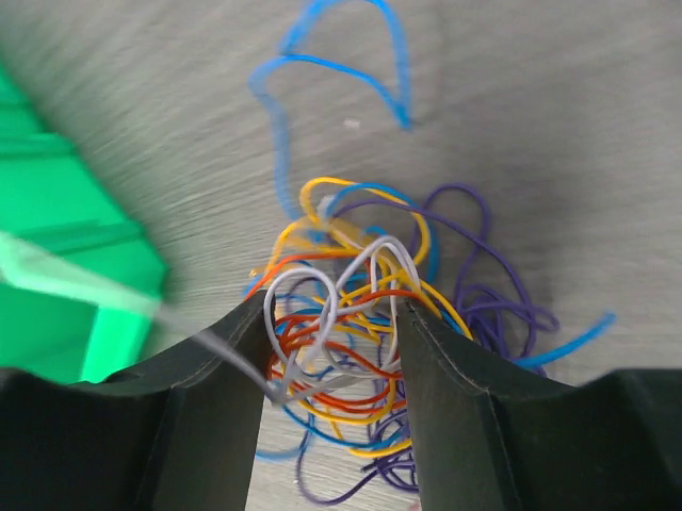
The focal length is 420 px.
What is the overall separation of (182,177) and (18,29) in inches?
7.88

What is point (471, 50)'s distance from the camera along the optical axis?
13.5 cm

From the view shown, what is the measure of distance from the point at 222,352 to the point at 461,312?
0.095m

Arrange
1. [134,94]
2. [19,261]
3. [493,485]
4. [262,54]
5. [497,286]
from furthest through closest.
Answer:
1. [134,94]
2. [19,261]
3. [262,54]
4. [497,286]
5. [493,485]

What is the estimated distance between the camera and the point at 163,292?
0.272m

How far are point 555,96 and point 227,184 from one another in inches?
6.06

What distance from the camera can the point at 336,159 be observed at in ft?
0.572

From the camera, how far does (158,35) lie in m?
0.218

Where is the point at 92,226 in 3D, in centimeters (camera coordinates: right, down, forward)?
(-14.8, -1.7, 24.4)

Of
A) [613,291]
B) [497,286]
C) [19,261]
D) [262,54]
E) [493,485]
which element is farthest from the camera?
[19,261]

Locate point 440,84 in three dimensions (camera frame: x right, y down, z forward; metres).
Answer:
(0.034, -0.059, 0.143)

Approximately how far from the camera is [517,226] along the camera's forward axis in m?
0.140

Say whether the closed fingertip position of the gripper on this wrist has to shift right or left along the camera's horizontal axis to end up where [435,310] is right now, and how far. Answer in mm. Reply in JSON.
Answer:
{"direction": "right", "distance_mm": 34}

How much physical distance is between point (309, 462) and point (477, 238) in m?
0.162

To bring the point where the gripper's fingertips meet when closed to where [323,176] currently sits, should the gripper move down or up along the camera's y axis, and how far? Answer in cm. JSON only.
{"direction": "up", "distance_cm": 5.2}

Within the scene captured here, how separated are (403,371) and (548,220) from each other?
67mm

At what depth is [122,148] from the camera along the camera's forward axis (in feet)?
0.862

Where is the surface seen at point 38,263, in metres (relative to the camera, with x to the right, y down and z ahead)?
(-0.154, 0.004, 0.210)

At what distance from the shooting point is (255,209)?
0.682ft

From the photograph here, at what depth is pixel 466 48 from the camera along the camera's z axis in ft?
0.445

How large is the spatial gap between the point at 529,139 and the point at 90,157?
0.928ft

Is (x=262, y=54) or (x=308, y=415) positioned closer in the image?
(x=262, y=54)

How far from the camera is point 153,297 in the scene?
0.811ft

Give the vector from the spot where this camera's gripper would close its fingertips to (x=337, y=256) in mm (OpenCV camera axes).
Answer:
(1, -18, 15)

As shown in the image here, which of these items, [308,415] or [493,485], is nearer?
[493,485]

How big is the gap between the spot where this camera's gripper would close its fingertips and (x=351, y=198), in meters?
0.049
